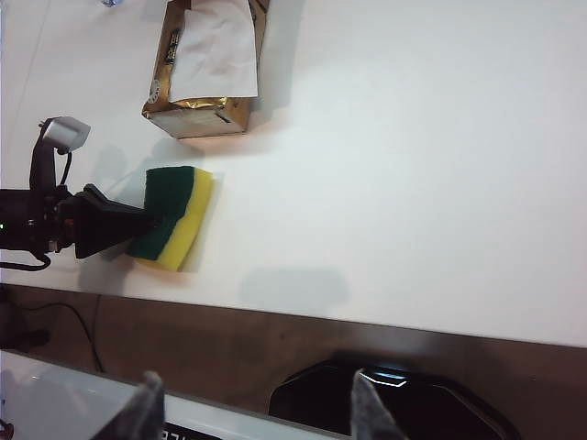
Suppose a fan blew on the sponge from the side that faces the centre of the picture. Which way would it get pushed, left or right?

left

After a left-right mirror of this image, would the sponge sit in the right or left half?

right

